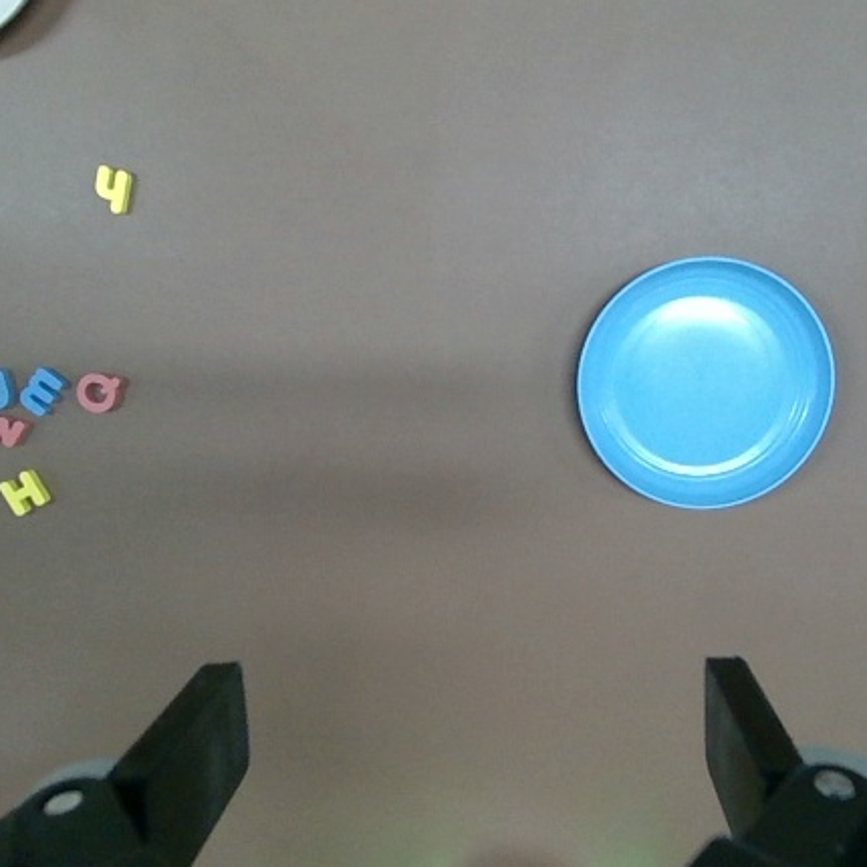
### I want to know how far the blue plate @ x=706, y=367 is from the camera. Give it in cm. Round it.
About 61 cm from the camera.

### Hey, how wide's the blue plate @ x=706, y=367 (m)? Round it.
Maybe 0.20 m.

